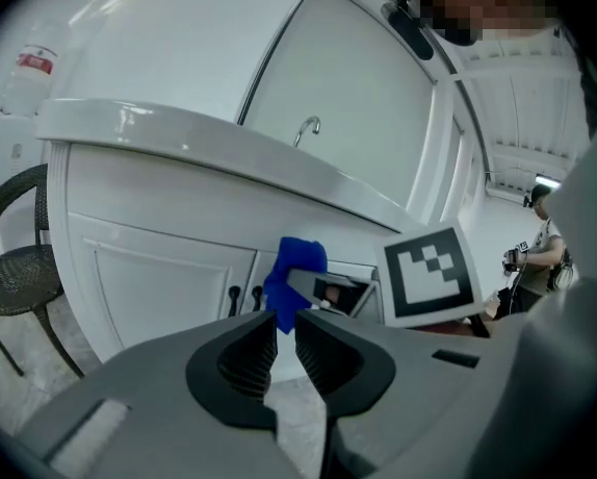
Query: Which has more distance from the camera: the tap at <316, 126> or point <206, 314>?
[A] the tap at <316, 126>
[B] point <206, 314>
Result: A
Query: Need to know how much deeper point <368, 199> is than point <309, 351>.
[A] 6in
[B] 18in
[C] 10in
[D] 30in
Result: A
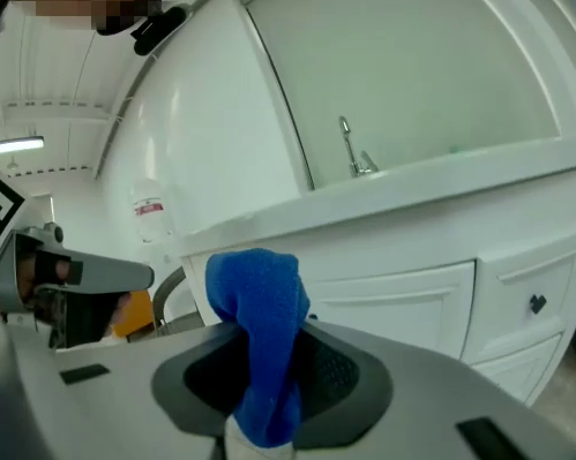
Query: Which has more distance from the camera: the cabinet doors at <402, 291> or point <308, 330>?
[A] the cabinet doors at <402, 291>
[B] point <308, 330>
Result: A
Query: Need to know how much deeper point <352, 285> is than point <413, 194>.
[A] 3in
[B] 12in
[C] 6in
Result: A
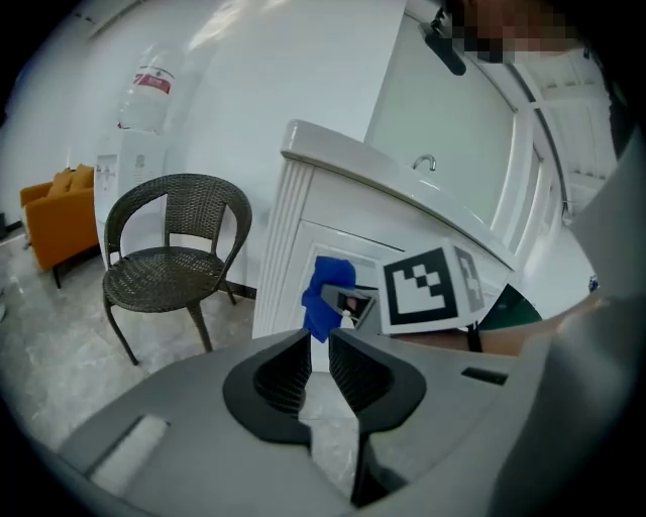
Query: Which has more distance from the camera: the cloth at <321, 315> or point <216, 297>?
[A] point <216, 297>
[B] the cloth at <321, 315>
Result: A
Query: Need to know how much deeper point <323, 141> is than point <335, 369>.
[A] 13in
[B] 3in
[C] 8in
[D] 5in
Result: B
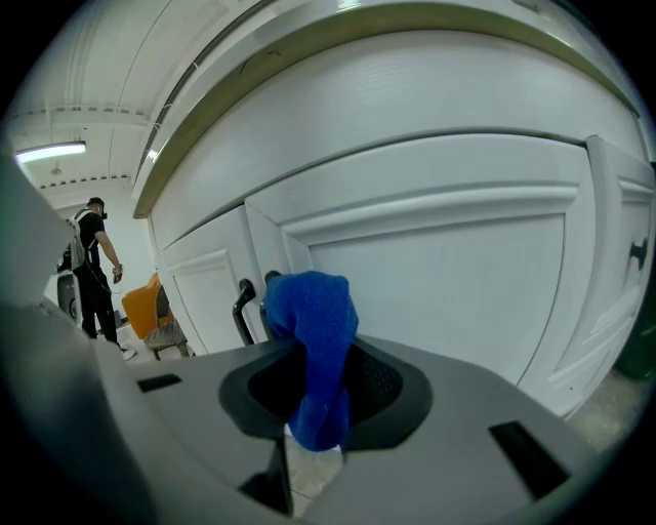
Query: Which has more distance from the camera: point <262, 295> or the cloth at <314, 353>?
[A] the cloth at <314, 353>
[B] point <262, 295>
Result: B
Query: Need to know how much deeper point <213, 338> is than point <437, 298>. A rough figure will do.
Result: 5in.
